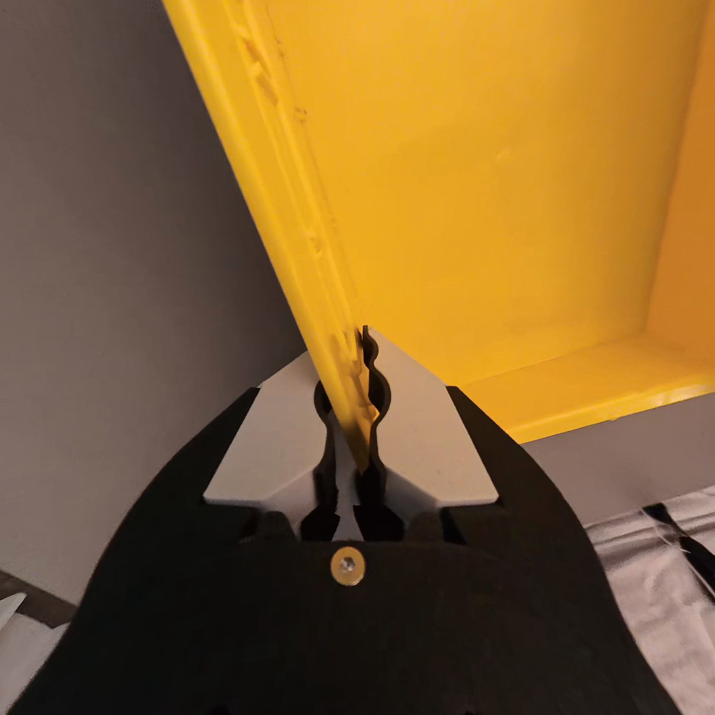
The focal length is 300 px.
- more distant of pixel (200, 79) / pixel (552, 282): pixel (552, 282)
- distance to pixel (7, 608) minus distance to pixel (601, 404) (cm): 130.4
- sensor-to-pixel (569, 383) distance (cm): 19.1
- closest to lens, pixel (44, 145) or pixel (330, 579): pixel (330, 579)
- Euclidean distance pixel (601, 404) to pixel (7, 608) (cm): 257.8
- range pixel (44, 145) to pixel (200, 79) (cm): 13.7
